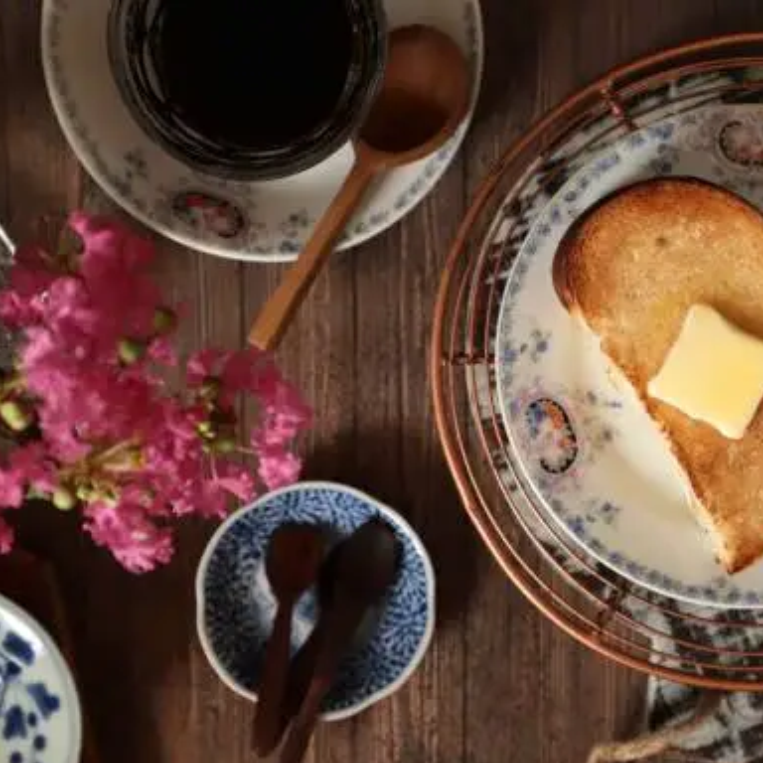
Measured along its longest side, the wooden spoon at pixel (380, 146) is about 12.9 centimetres.
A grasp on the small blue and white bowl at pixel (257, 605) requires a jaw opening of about 9.2 centimetres.
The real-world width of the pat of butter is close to 3.7 centimetres.
